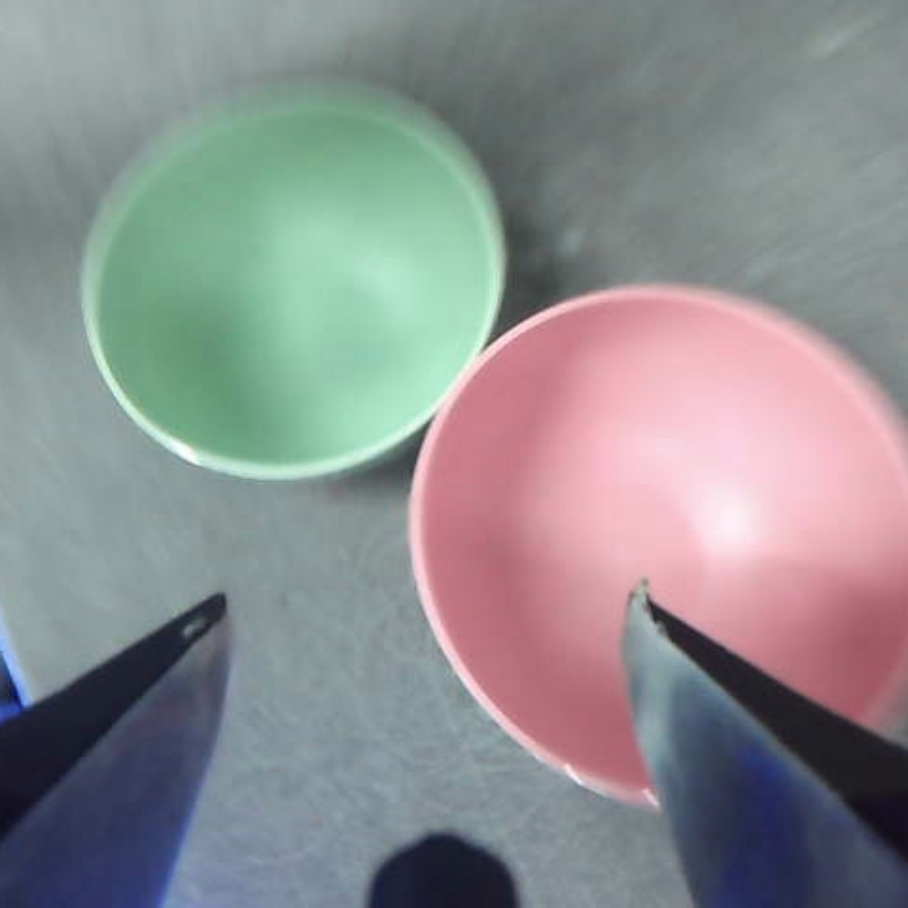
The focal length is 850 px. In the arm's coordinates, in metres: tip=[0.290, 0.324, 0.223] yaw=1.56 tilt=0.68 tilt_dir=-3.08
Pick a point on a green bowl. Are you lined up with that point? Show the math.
Green bowl: pixel (294, 263)
Where the gripper would land if lowered straight down: (453, 679)
Error right in the image ≈ -0.068 m
Error up in the image ≈ 0.169 m
Image right, in the arm's axes = (cos(yaw), sin(yaw)) = (cos(1.56), sin(1.56)) = (0.011, 1.000)
Image up, in the arm's axes = (-sin(yaw), cos(yaw)) = (-1.000, 0.011)
Move = error right × image right + error up × image up = -0.068 × (0.011, 1.000) + 0.169 × (-1.000, 0.011) = (-0.170, -0.066) m
Goal = tip + move = (0.290, 0.324) + (-0.170, -0.066) = (0.120, 0.258) m
Distance to move = √((-0.170)² + (-0.066)²) = 0.182 m
Lined up (within 0.02 m)? 0.182 ≥ 0.02, so no
